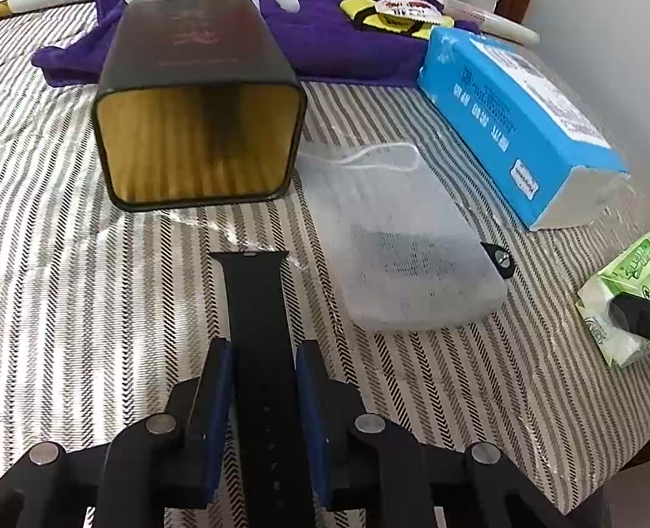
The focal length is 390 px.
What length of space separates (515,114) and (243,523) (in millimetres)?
238

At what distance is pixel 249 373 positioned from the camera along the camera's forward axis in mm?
113

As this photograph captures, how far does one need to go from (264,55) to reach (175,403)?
0.129 m

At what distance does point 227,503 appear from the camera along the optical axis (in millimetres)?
102

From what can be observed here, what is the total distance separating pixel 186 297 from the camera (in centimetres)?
14.0

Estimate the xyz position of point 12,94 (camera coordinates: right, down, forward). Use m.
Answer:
(-0.219, -0.124, 0.187)

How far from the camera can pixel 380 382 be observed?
0.460 ft

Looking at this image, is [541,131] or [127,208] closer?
[127,208]

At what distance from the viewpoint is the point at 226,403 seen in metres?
0.089

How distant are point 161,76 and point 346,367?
0.126m

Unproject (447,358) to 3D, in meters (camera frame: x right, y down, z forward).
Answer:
(0.052, 0.039, 0.153)

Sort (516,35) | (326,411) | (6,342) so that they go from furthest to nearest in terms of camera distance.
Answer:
1. (516,35)
2. (6,342)
3. (326,411)

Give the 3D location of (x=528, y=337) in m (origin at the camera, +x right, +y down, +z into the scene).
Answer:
(0.102, 0.036, 0.170)

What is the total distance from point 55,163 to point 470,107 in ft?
0.844

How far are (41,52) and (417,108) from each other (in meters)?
0.272

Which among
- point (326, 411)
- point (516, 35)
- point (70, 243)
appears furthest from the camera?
point (516, 35)

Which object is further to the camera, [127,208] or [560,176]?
[560,176]

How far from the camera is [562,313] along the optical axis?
186mm

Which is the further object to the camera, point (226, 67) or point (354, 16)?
point (354, 16)

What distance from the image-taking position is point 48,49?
176 mm

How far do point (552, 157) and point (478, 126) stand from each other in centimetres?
6.6

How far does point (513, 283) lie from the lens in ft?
0.617

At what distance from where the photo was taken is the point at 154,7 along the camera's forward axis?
0.155 meters
